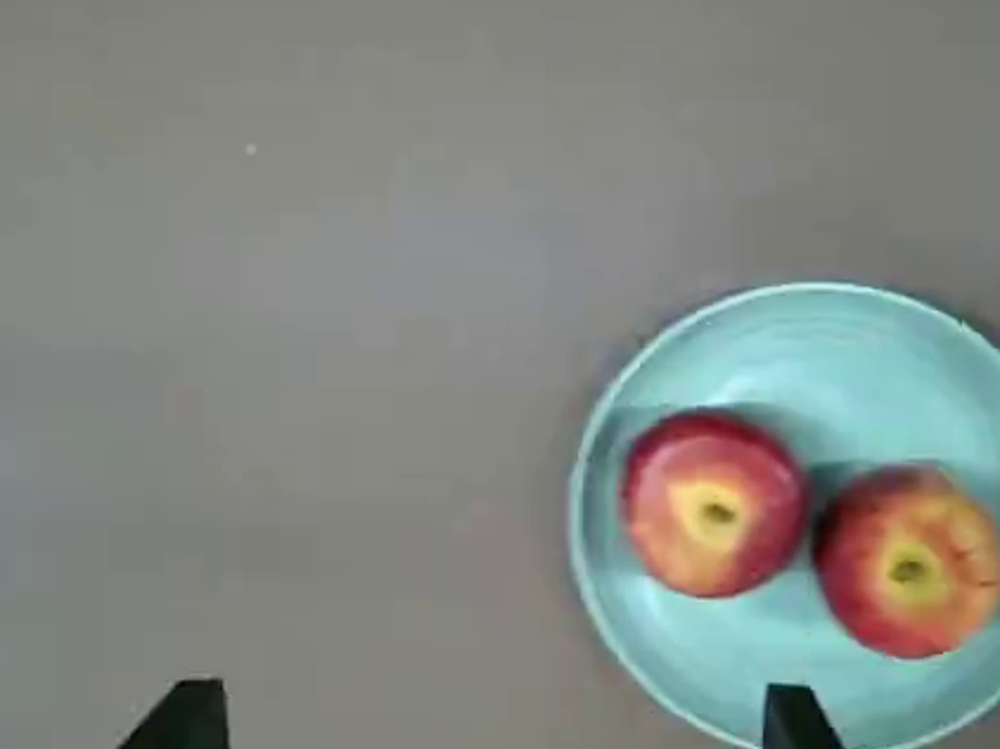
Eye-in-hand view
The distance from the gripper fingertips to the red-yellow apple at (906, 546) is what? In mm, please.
216 mm.
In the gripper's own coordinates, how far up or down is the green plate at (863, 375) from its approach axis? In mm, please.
Up 32 mm.
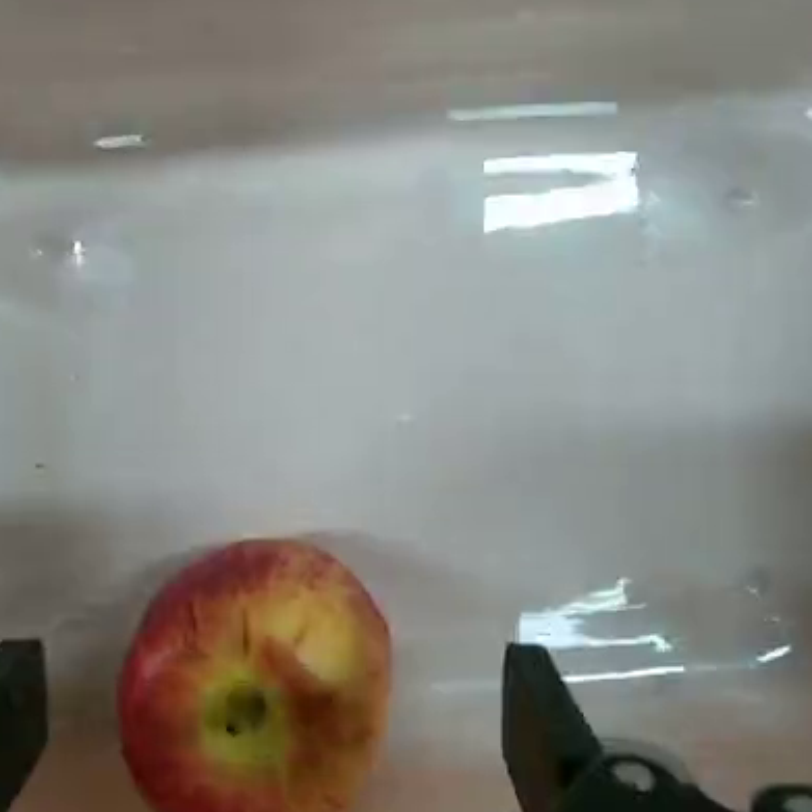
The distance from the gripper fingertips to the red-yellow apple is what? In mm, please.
25 mm.
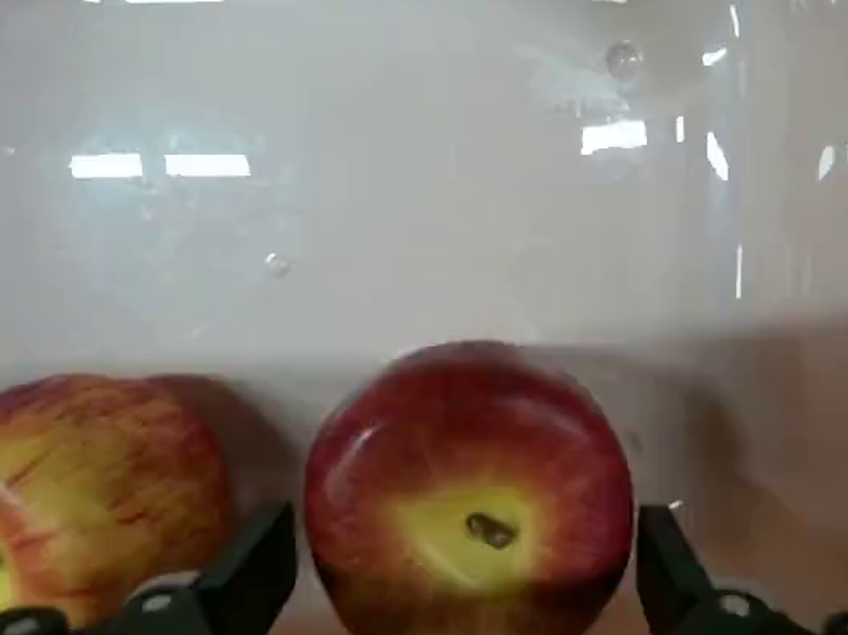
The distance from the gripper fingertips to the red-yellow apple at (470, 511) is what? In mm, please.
42 mm.
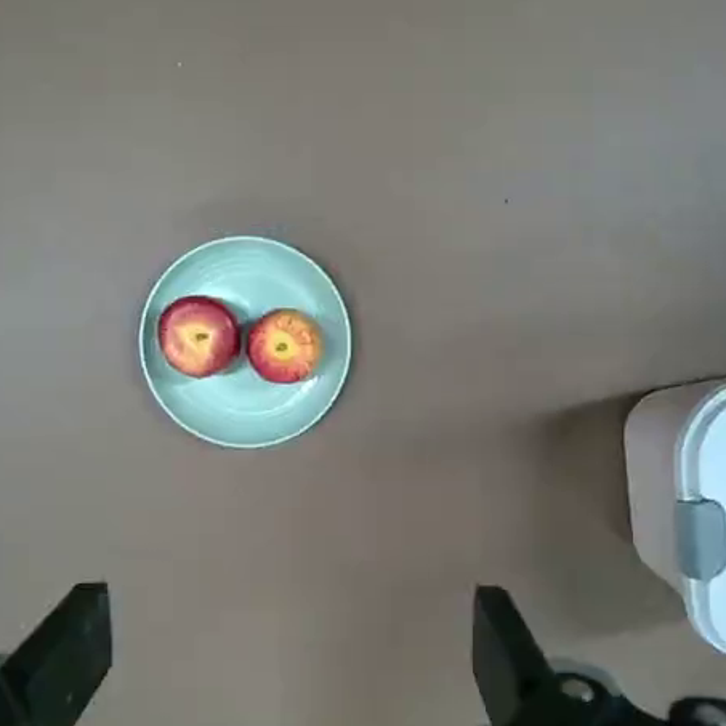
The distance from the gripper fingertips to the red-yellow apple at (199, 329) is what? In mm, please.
406 mm.
